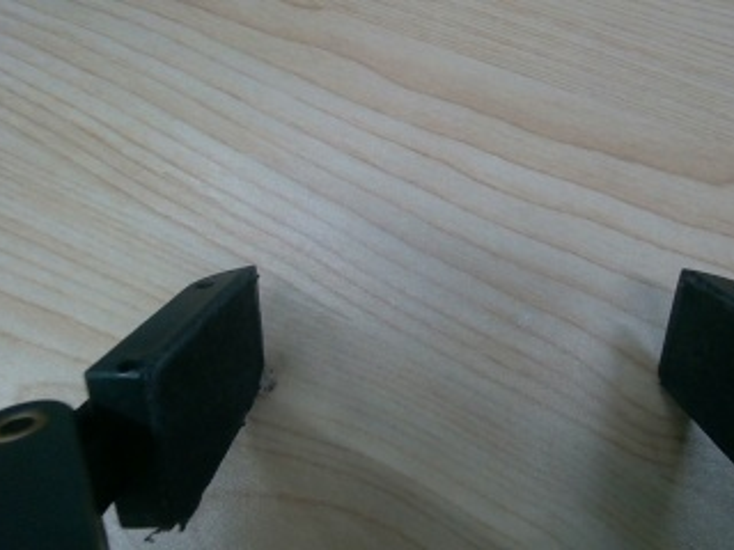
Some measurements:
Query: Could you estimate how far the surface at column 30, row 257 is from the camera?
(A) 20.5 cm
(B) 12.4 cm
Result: B
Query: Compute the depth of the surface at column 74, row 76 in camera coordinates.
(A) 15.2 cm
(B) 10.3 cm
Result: A
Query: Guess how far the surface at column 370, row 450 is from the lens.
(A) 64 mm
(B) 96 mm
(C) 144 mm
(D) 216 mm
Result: B
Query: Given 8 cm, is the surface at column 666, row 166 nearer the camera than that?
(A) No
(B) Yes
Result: A
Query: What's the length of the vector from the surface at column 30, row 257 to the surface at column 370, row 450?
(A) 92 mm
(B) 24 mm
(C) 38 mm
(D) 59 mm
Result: A
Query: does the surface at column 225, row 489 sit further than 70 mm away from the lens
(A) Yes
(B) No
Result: A
